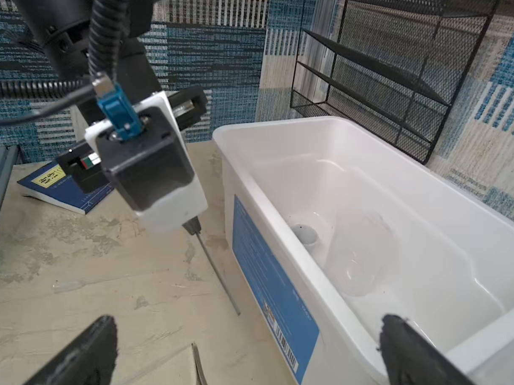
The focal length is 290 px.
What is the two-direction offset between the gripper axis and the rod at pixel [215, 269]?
Left by 45 mm, down by 212 mm

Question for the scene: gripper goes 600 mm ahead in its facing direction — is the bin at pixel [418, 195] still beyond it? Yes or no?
No

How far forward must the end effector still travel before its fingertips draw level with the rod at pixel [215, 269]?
Around 246 mm

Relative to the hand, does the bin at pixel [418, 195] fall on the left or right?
Right

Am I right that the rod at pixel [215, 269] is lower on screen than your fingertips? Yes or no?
No

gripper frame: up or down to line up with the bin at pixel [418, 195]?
Down

